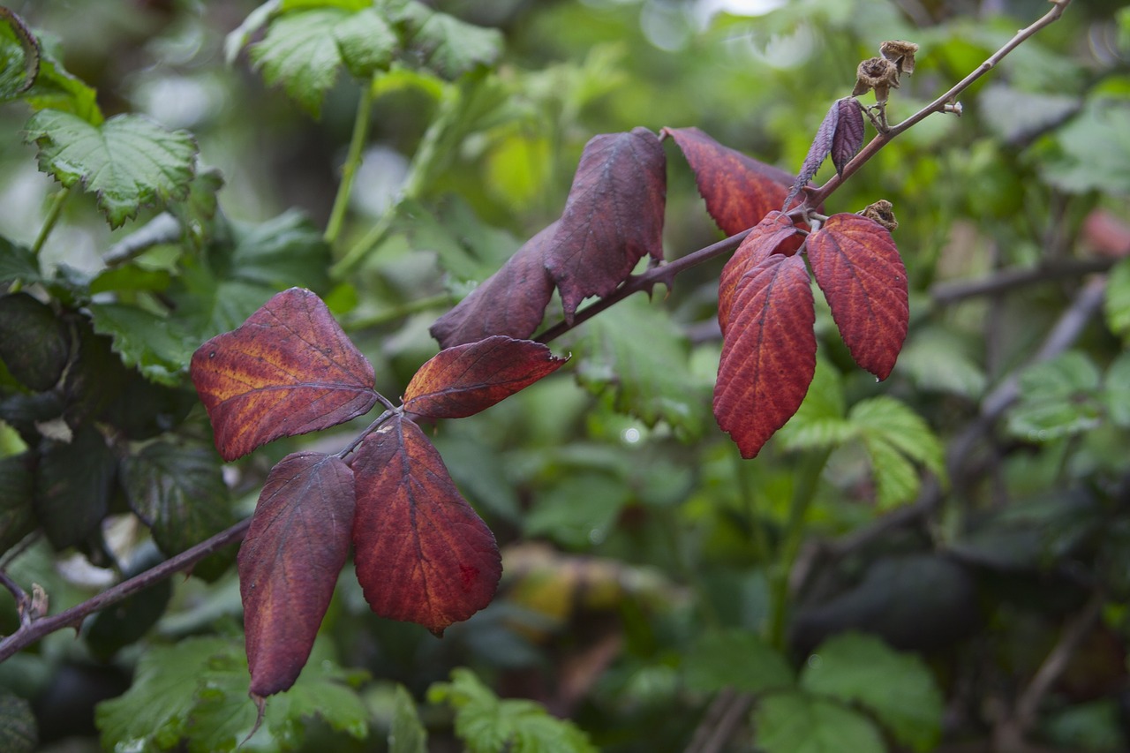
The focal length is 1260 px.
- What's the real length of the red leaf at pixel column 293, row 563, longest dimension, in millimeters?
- It's 55 millimeters long.
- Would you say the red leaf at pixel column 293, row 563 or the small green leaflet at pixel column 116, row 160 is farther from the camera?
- The farther one is the small green leaflet.
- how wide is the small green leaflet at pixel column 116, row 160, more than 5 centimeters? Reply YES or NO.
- NO
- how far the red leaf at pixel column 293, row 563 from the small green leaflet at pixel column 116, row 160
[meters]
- Approximately 0.134 meters.
